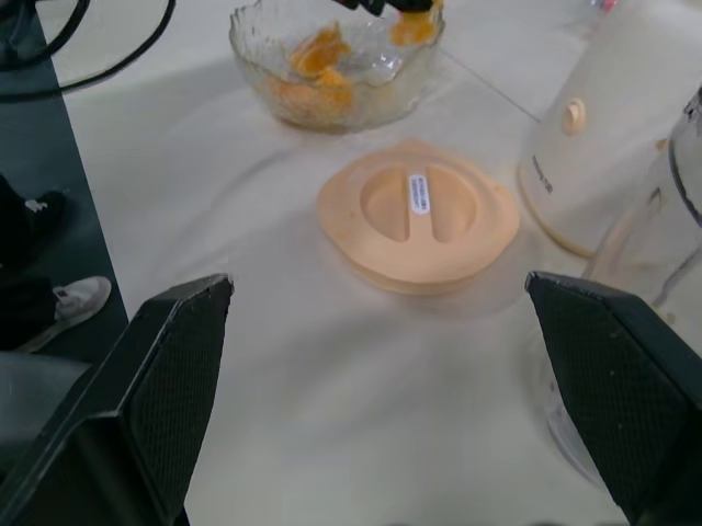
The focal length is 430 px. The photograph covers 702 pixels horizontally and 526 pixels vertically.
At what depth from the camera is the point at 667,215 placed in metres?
0.117

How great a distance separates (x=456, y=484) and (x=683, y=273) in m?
0.152

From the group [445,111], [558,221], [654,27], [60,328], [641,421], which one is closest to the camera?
[641,421]

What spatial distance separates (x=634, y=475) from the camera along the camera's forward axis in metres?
0.066

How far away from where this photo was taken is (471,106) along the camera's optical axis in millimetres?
416

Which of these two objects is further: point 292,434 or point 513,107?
point 513,107

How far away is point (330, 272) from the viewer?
29.4 centimetres

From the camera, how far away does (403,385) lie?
9.69 inches

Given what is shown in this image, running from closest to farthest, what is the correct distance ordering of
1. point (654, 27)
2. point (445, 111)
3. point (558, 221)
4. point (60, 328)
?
1. point (654, 27)
2. point (558, 221)
3. point (445, 111)
4. point (60, 328)

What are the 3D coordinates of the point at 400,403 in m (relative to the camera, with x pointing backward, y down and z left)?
(-0.240, 0.078, -0.030)

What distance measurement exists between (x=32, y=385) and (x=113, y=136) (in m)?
0.220

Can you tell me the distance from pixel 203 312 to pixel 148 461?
0.028 m

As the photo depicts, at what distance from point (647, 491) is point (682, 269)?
2.95 inches

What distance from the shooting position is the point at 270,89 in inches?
14.02

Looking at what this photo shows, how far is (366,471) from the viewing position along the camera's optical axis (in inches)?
8.62

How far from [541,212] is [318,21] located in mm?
295

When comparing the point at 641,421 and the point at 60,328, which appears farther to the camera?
the point at 60,328

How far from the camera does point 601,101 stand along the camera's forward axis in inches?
9.73

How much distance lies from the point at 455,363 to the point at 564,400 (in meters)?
0.170

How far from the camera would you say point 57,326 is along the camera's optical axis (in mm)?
898

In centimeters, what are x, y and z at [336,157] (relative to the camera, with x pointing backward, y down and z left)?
(-36.8, -9.0, 1.0)

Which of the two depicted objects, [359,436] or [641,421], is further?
[359,436]

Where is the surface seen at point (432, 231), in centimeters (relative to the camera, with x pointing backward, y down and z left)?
(-29.8, -2.2, -5.9)
